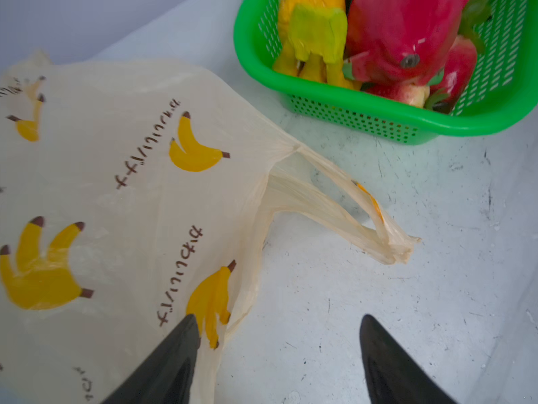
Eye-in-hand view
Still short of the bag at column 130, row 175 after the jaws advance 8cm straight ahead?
Yes.
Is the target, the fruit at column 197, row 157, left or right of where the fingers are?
Left.
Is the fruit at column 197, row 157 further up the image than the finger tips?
Yes.
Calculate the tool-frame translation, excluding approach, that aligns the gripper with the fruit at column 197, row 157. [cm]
Left 6.2cm, up 3.6cm.
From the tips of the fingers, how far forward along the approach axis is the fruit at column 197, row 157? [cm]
10.9cm.
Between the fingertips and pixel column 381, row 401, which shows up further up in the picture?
The fingertips.
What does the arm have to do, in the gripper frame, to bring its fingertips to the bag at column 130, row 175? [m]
Left 0.110m, up 0.026m, forward 0.099m.
